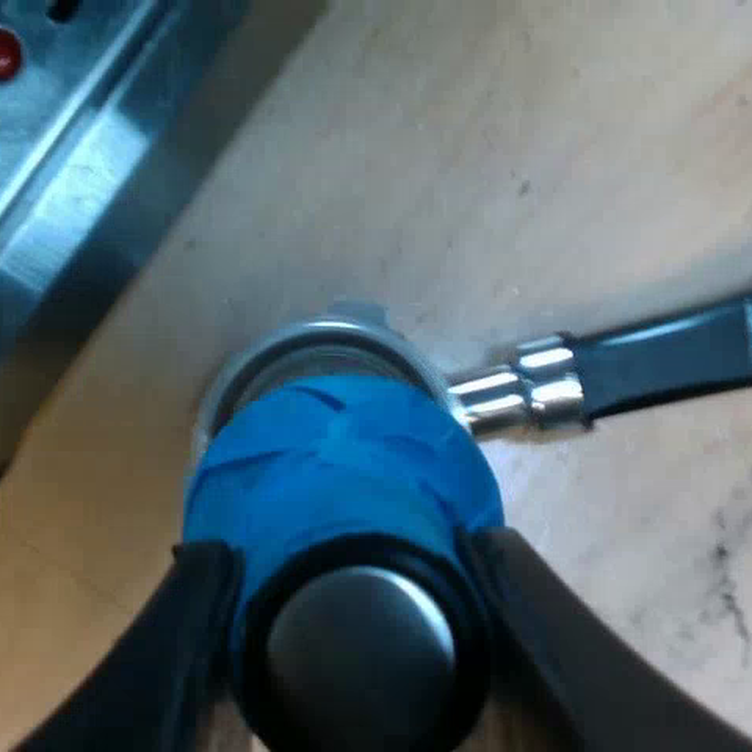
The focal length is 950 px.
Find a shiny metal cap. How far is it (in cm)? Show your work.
Location: (359, 643)
Edge pixels: (268, 658), (455, 658)
Size in the image = 455 - 268 = 187 px
True size ≈ 1.7 cm
Depth = focal length · true size / size in the image = 950 · 1.7 / 187 = 8.6 cm
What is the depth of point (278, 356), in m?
0.21
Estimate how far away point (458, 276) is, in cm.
24.8
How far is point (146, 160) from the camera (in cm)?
19.8
